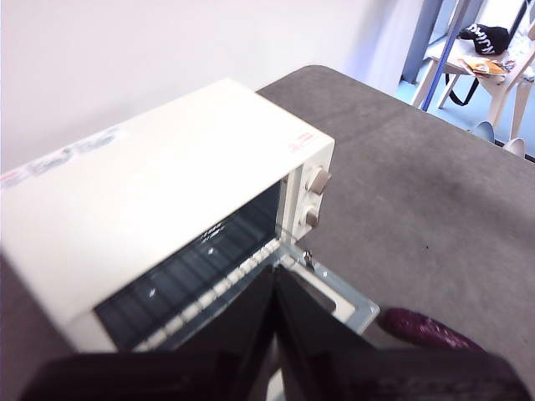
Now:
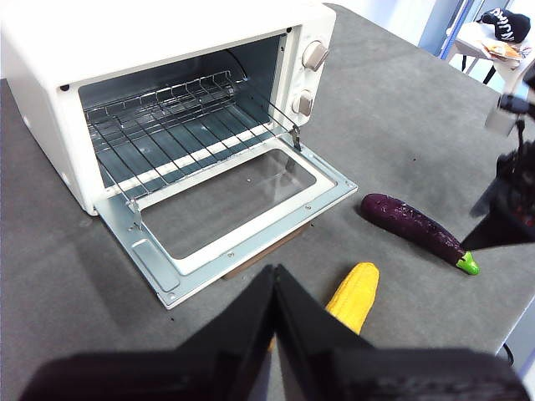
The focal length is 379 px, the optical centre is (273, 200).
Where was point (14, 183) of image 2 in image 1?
[27, 352]
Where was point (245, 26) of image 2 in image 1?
[248, 186]
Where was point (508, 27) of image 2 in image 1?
[487, 41]
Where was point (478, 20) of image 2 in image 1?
[456, 36]
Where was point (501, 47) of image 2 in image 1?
[483, 64]
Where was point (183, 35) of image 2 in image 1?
[189, 216]
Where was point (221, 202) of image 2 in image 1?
hidden
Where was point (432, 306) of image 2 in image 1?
out of view
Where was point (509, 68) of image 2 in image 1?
[495, 83]
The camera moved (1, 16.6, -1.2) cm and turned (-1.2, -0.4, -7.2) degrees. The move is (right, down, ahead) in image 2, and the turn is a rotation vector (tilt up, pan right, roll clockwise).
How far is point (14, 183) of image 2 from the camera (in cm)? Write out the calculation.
Same point in image 1: (27, 352)
Lens distortion: small
Without the rotation = (27, 352) rotated by (1.2, 0.4, 7.2) degrees = (16, 311)
Shift in y = 311 − 183 = 128 px
Pixels from centre = 311 − 200 = 111 px
Depth = (focal length × move down − pixels from centre × move ahead) ÷ shift = (379 × 16.6 − 111 × (-1.2)) ÷ 128 = (6291.4 − (-133.2)) ÷ 128 = 6424.6 ÷ 128 = 50.2 cm
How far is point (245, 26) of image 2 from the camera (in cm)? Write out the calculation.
Same point in image 1: (248, 186)
Lens distortion: small
Without the rotation = (248, 186) rotated by (1.2, 0.4, 7.2) degrees = (253, 175)
Shift in y = 175 − 26 = 149 px
Pixels from centre = 175 − 200 = -25 px
Depth = (focal length × move down − pixels from centre × move ahead) ÷ shift = (379 × 16.6 − (-25) × (-1.2)) ÷ 149 = (6291.4 − 30) ÷ 149 = 6261.4 ÷ 149 = 42.0 cm
